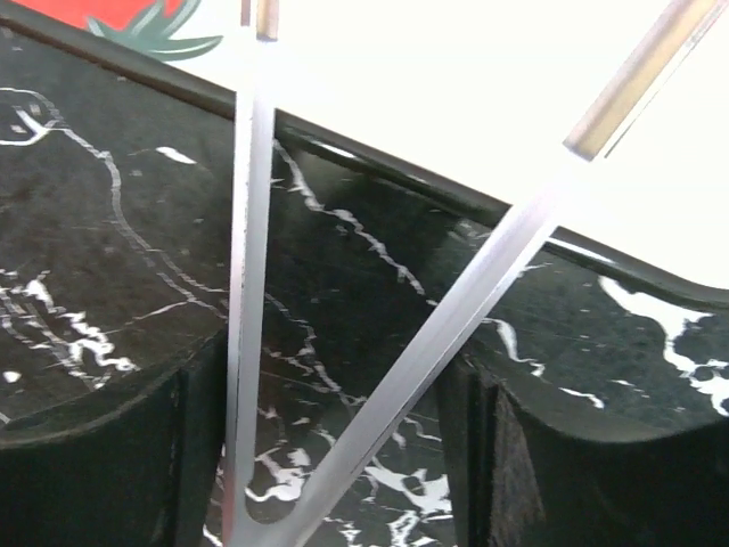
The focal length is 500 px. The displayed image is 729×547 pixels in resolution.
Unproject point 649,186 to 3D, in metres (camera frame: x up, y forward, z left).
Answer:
(0.022, 0.126, -0.073)

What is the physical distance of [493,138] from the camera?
122 mm

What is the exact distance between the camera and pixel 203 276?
5.95 inches

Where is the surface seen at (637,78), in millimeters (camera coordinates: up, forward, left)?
(47, 118, -66)

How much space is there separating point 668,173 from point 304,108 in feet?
0.31

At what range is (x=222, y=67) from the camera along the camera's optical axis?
119 millimetres

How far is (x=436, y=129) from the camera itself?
4.76 inches

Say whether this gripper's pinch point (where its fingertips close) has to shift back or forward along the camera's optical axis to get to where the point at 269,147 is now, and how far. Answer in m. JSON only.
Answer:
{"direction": "back", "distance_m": 0.019}

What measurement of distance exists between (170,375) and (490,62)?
10.2 cm

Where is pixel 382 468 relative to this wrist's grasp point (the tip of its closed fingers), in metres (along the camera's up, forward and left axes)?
(-0.049, 0.022, -0.015)

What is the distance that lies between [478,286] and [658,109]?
0.06 meters

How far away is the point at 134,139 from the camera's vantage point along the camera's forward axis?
0.14 m

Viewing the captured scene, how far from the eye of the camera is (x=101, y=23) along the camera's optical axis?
4.64 inches

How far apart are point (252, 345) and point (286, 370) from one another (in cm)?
1.4

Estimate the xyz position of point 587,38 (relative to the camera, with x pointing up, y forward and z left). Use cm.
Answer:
(5.6, 11.7, -5.3)

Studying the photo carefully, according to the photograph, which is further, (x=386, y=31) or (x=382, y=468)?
(x=382, y=468)

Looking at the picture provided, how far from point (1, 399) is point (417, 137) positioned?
0.17 m

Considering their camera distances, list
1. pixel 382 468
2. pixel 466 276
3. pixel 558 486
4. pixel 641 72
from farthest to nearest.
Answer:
pixel 382 468
pixel 466 276
pixel 641 72
pixel 558 486

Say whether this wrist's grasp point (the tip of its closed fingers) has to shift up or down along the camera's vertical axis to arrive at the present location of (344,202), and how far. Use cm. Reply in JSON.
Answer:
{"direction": "up", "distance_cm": 3.9}

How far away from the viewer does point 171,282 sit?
6.00 inches

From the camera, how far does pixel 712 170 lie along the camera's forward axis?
0.412 ft

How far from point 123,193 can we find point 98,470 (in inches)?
3.81

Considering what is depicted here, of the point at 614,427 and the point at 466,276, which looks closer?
the point at 614,427

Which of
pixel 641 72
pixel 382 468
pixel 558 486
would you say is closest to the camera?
pixel 558 486

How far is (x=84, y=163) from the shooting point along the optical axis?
0.14 metres

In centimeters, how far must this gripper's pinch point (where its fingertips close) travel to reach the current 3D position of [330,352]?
1.0

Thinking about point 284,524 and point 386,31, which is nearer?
point 386,31
